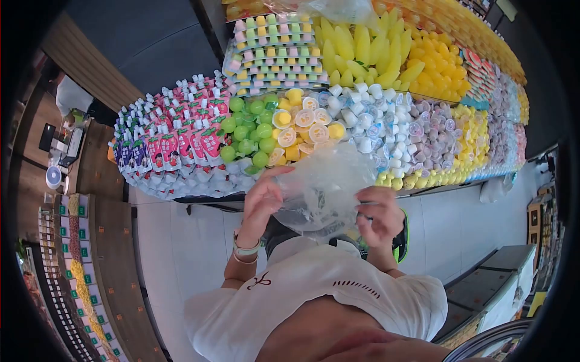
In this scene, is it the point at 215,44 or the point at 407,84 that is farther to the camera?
the point at 407,84

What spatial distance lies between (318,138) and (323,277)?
1.199 ft

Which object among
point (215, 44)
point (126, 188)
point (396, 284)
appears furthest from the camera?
point (126, 188)

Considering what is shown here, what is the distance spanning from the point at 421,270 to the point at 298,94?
5.985 ft

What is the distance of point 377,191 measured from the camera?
23.5 cm

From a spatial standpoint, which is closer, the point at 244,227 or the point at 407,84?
the point at 244,227

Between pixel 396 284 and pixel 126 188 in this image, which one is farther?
pixel 126 188

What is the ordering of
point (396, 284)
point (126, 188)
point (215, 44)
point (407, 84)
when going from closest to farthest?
point (396, 284)
point (215, 44)
point (407, 84)
point (126, 188)

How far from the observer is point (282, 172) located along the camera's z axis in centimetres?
30.8

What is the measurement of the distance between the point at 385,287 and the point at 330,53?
21.40 inches

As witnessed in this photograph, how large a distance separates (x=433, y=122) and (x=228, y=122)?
70.4 centimetres

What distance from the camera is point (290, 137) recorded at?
1.674 ft

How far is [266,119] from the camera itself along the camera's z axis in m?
0.522

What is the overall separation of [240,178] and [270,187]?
10.79 inches

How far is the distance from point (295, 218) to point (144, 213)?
196.3cm

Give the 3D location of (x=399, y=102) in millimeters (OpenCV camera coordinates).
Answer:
(356, -243, 484)

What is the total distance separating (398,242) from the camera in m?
0.530

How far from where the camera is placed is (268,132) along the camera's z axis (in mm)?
506

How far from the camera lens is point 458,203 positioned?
55.29 inches

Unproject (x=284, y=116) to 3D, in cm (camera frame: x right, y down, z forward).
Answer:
(-1.4, -17.2, 49.9)

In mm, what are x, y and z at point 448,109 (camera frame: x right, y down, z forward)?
(653, -282, 502)

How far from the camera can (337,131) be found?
1.630ft

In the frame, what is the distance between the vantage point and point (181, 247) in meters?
1.390
